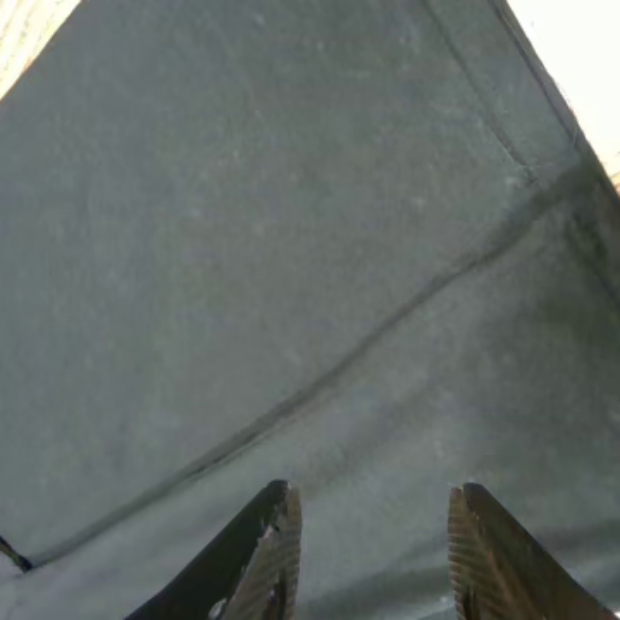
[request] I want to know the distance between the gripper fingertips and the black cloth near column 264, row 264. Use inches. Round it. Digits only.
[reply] 6
